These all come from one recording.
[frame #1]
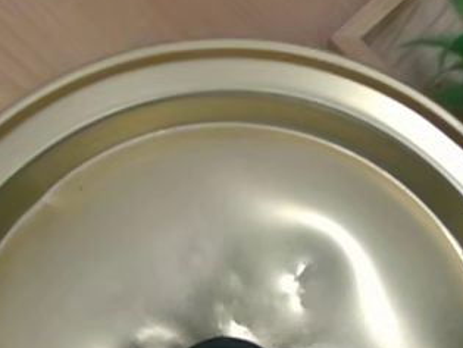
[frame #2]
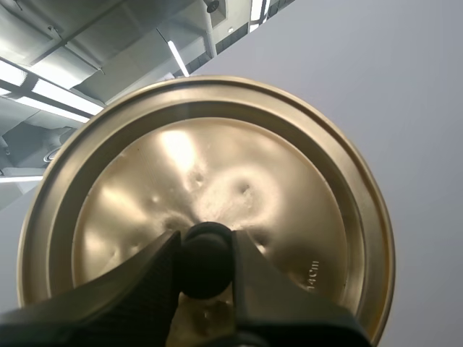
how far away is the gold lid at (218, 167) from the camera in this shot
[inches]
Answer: 5.5 inches
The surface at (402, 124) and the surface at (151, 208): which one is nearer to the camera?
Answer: the surface at (151, 208)
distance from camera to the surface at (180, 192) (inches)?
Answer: 5.4 inches
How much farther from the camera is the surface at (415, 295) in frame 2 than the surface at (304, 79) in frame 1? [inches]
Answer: 6.9 inches
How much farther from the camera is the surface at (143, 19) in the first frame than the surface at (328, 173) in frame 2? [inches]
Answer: 4.2 inches
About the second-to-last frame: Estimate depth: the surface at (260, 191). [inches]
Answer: 5.6 inches
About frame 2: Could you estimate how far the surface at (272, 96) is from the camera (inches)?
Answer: 5.4 inches
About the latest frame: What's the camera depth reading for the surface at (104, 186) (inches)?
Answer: 5.4 inches
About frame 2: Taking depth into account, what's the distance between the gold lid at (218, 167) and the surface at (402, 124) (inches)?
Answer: 10.3 inches
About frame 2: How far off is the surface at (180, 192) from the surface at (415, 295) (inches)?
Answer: 12.6 inches
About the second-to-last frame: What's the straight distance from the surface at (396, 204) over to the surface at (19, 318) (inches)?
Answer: 3.8 inches
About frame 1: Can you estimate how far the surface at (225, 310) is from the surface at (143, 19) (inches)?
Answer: 5.9 inches
